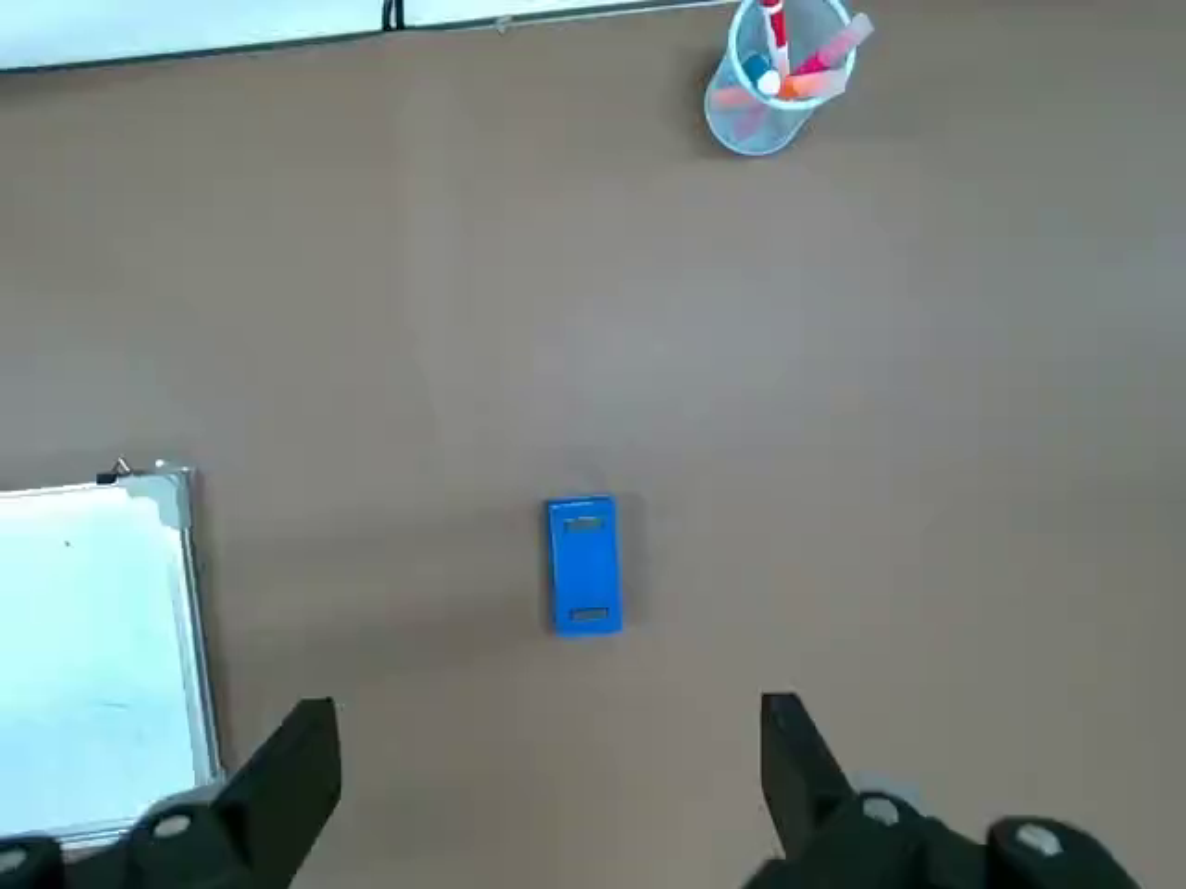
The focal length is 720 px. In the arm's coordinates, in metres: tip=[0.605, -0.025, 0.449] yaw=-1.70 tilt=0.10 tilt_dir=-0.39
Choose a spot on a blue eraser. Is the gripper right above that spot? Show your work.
Blue eraser: at (582, 523)
Where the gripper would land: (572, 510)
Error right in the picture ≈ 0.007 m
Error up in the picture ≈ -0.010 m
Picture right, in the arm's axes = (cos(yaw), sin(yaw)) = (cos(-1.70), sin(-1.70)) = (-0.129, -0.992)
Picture up, in the arm's axes = (-sin(yaw), cos(yaw)) = (0.992, -0.129)
Move = error right × picture right + error up × picture up = 0.007 × (-0.129, -0.992) + (-0.010) × (0.992, -0.129) = (-0.011, -0.006) m
New position = tip + move = (0.605, -0.025) + (-0.011, -0.006) = (0.594, -0.031) m
Distance to move = √((-0.011)² + (-0.006)²) = 0.013 m
Lined up (within 0.02 m)? 0.013 < 0.02, so yes
